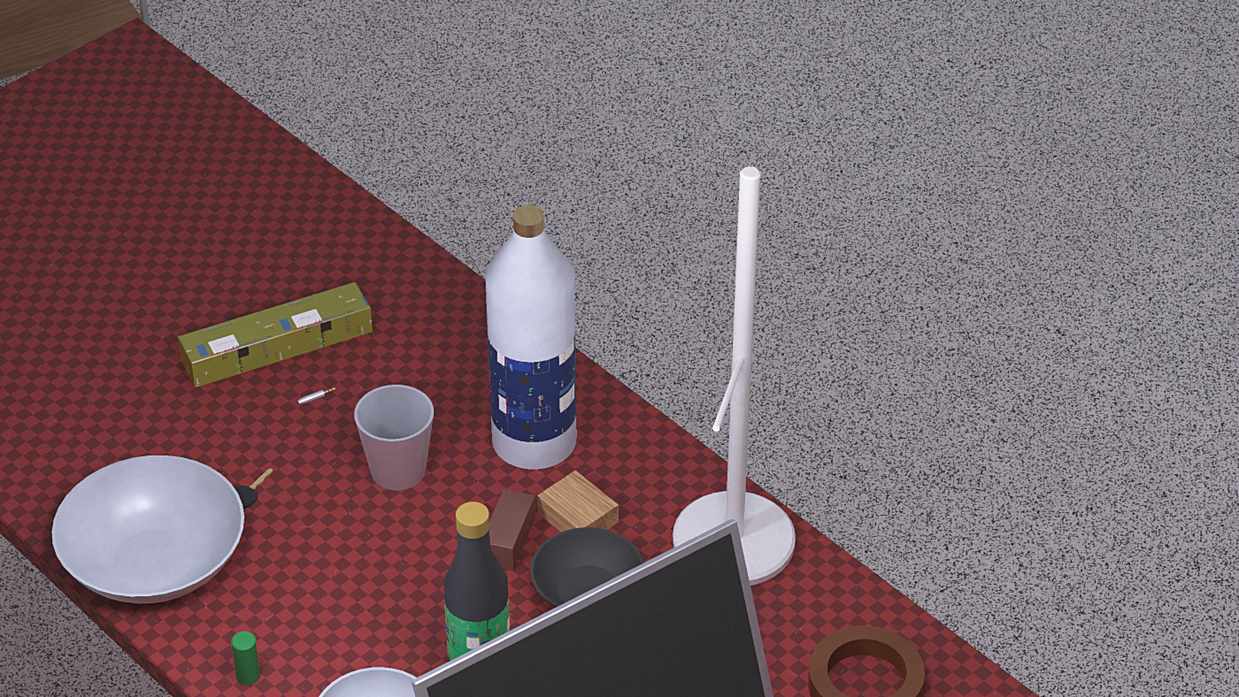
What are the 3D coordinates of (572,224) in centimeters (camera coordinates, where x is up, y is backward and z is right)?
(18.4, -429.9, -7.0)

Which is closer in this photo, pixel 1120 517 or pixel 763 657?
pixel 763 657

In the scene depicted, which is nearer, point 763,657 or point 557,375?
point 763,657

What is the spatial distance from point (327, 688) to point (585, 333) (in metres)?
1.451

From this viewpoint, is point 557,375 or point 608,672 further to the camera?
point 557,375

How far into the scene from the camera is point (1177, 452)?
396.6 centimetres

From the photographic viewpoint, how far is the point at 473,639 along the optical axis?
8.900ft

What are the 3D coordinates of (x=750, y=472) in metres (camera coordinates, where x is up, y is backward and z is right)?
(-0.169, -3.937, 0.178)

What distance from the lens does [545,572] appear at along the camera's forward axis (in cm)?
287.3

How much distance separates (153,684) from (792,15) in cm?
163.1

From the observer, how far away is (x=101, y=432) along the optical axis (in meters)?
3.031

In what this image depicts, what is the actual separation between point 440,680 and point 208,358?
655 mm

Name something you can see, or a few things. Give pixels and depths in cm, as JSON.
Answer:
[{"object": "bottle", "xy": [474, 585], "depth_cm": 267.1}, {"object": "cup", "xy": [396, 434], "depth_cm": 299.6}]

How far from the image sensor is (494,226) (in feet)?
14.090

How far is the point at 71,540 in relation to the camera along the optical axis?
2.880 m

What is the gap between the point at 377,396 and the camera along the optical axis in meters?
2.961

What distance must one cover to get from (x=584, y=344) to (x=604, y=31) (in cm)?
71.9

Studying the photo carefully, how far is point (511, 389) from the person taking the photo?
2.921 meters
